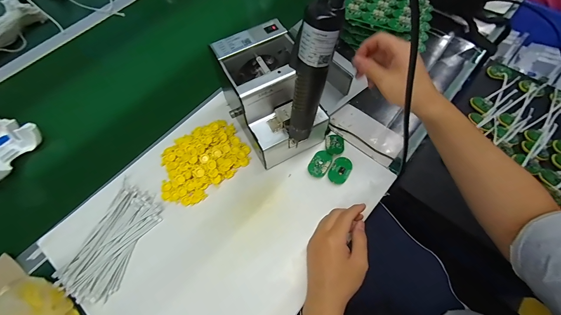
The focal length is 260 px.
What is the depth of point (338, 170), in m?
0.462
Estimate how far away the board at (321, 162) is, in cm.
47.1
